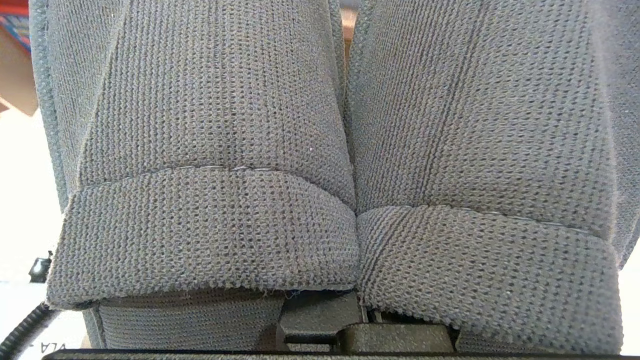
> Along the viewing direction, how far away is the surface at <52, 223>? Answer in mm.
About 679 millimetres from the camera.
